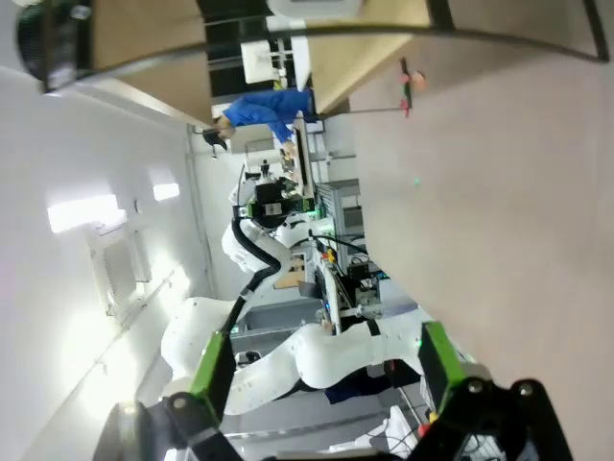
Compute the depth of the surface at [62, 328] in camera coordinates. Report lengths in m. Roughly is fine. 1.8 meters
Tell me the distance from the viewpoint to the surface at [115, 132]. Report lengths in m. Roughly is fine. 3.0 meters
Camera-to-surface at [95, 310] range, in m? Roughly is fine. 2.3 meters
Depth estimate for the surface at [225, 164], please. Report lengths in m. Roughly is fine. 5.8 meters
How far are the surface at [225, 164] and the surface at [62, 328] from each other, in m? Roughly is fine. 4.4 meters
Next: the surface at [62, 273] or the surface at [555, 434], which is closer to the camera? the surface at [555, 434]
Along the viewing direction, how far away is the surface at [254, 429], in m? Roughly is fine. 3.5 meters
